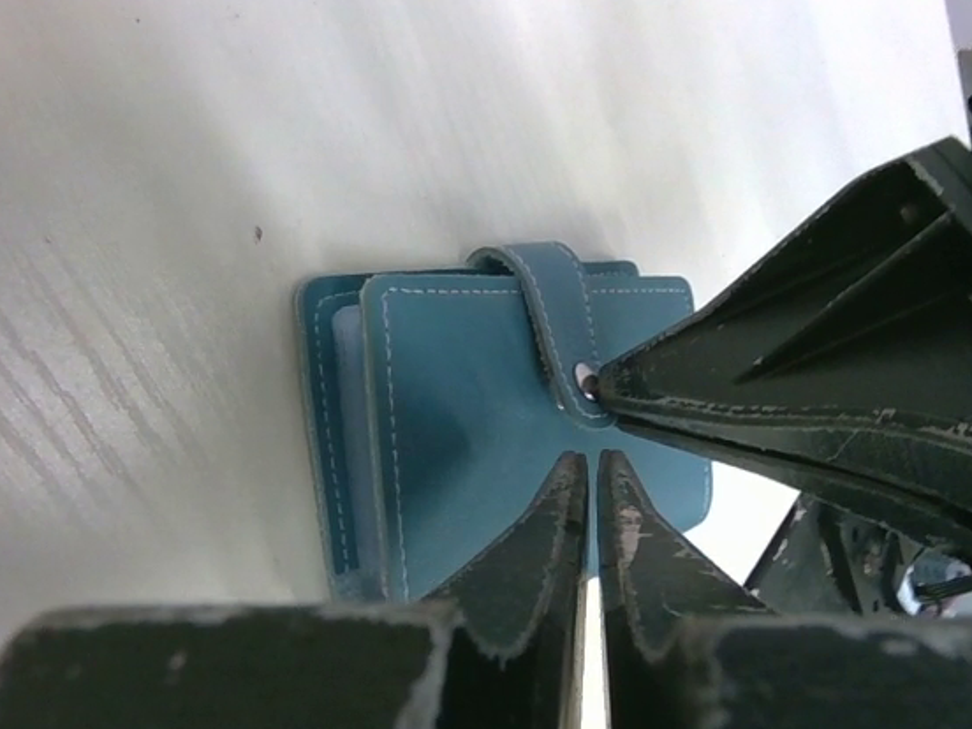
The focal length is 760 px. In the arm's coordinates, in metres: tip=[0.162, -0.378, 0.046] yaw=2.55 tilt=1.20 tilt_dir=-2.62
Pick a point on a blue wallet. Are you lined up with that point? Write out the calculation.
Blue wallet: pixel (451, 353)
Going straight down, the gripper lands at: (592, 469)
Error right in the picture ≈ -0.020 m
Error up in the picture ≈ 0.023 m
Picture right, in the arm's axes = (cos(yaw), sin(yaw)) = (cos(2.55), sin(2.55)) = (-0.830, 0.558)
Picture up, in the arm's axes = (-sin(yaw), cos(yaw)) = (-0.558, -0.830)
Move = error right × picture right + error up × picture up = -0.020 × (-0.830, 0.558) + 0.023 × (-0.558, -0.830) = (0.004, -0.030) m
New position = tip + move = (0.162, -0.378) + (0.004, -0.030) = (0.166, -0.408) m
Distance to move = √(0.004² + (-0.030)²) = 0.030 m
Lined up (within 0.02 m)? 0.030 ≥ 0.02, so no
